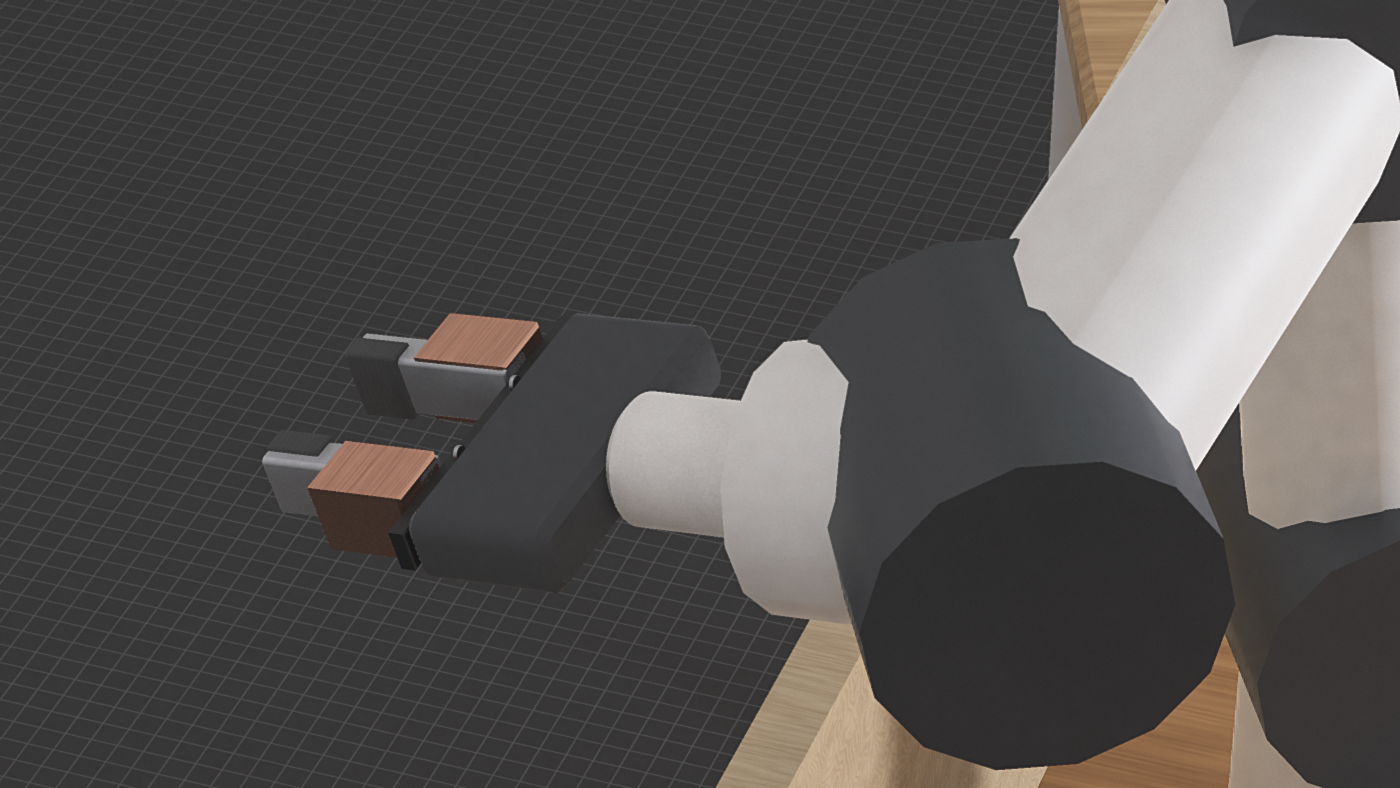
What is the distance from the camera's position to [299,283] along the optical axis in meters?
3.537

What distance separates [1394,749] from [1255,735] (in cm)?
6.1

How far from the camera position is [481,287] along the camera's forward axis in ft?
11.603

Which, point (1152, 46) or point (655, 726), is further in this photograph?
point (655, 726)

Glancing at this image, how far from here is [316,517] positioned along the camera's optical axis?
332.0cm

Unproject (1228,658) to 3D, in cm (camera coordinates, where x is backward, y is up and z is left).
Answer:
(-204.2, -9.9, -19.8)

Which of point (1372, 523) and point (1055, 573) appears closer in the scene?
point (1055, 573)

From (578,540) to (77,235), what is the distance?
2038 mm

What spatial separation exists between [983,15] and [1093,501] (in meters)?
2.386

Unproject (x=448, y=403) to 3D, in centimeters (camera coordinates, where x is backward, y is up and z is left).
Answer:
(-166.3, -0.3, 7.7)

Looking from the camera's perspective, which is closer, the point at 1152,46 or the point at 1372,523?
the point at 1152,46

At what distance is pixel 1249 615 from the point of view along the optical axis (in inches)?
67.70

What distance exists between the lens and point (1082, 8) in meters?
2.927

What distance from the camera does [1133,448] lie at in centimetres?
148.3

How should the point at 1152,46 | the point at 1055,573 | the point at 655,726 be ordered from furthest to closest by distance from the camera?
the point at 655,726 → the point at 1152,46 → the point at 1055,573

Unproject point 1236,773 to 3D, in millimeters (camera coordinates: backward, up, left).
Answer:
(-1797, -125, -177)

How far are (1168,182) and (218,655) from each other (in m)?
1.718

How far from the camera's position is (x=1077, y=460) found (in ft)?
4.815

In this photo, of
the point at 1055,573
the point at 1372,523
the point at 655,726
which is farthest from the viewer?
the point at 655,726

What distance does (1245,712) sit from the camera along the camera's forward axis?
1.780m

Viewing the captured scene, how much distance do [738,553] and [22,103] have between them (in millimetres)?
2236

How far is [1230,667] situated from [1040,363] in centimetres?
55.2

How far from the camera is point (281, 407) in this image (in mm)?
3418
